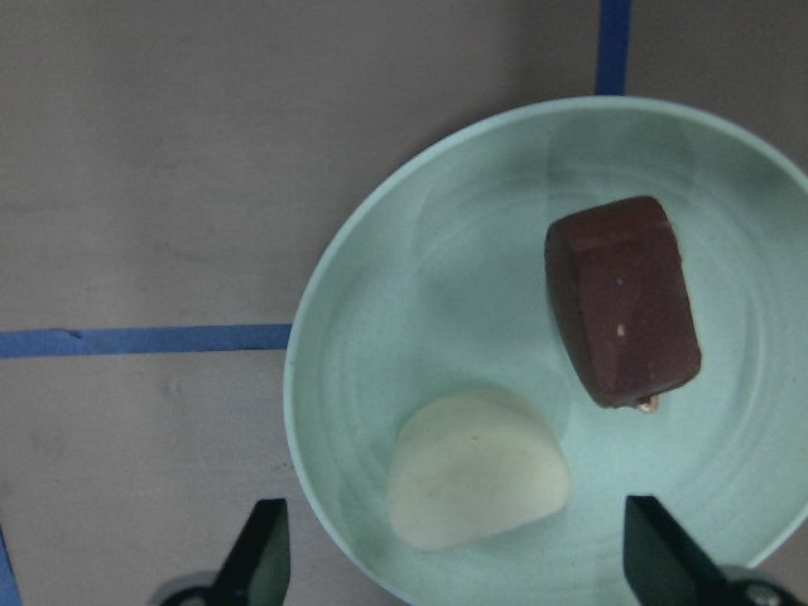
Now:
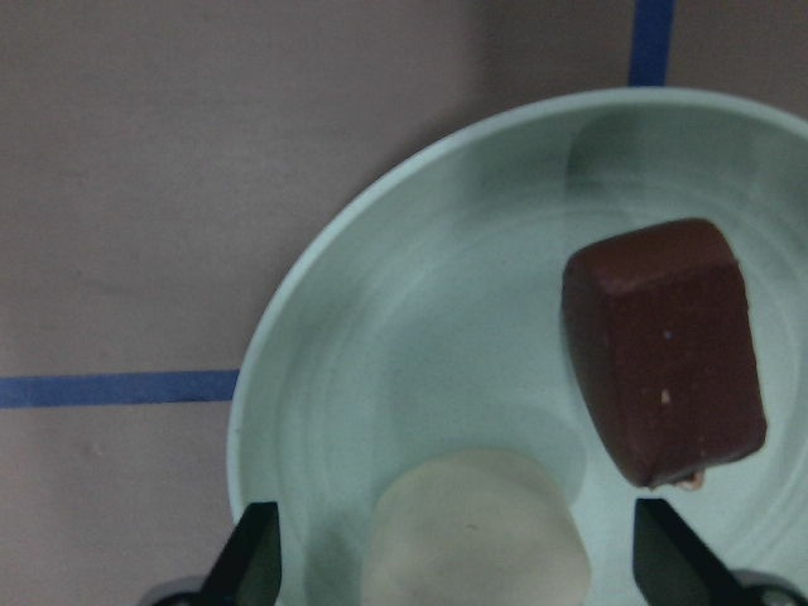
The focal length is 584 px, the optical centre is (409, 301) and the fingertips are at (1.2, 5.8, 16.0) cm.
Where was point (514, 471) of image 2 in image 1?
[508, 403]
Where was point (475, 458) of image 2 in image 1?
[477, 393]
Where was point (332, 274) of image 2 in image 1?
[365, 243]
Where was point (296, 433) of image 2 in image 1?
[334, 376]
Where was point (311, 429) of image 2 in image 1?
[346, 373]
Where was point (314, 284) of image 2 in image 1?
[352, 249]
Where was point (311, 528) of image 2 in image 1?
[345, 454]
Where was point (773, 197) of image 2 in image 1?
[711, 182]
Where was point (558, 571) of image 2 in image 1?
[543, 477]
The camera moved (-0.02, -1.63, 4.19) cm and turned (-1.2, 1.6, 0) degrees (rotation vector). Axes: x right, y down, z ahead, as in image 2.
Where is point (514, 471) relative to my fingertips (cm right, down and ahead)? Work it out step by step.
In image 1: (508, 403)
Lens distortion: small
With the camera's turn undone = (508, 403) rotated by (1.2, -1.6, 0) degrees = (491, 390)
Shift in y = 390 - 471 = -81 px
Pixels from centre = 390 - 301 = 89 px
Depth = (focal length * move down - pixels from centre * move ahead) / shift = (584 * (-1.63) - 89 * 4.19) / (-81) = (-951.92 - 372.91) / (-81) = -1324.83 / (-81) = 16.4 cm
Right of the camera = (x - centre x) * depth / focal length = (514 - 409) * 16.4 / 584 = 2.9 cm
Down from the camera = (y - centre y) * depth / focal length = (471 - 301) * 16.4 / 584 = 4.8 cm
From the fingertips = (right, down, depth) - fingertips = (2.9, 4.8, 16.4) - (1.2, 5.8, 16.0) = (1.7, -1.0, 0.4) cm
Is that point where the fingertips would close? maybe
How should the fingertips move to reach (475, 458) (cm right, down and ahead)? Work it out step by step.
In image 1: (477, 393)
Lens distortion: small
With the camera's turn undone = (477, 393) rotated by (1.2, -1.6, 0) degrees = (460, 380)
Shift in y = 380 - 458 = -78 px
Pixels from centre = 380 - 301 = 79 px
Depth = (focal length * move down - pixels from centre * move ahead) / shift = (584 * (-1.63) - 79 * 4.19) / (-78) = (-951.92 - 331.01) / (-78) = -1282.93 / (-78) = 16.4 cm
Right of the camera = (x - centre x) * depth / focal length = (475 - 409) * 16.4 / 584 = 1.9 cm
Down from the camera = (y - centre y) * depth / focal length = (458 - 301) * 16.4 / 584 = 4.4 cm
From the fingertips = (right, down, depth) - fingertips = (1.9, 4.4, 16.4) - (1.2, 5.8, 16.0) = (0.7, -1.4, 0.4) cm
Is that point where the fingertips would close? maybe
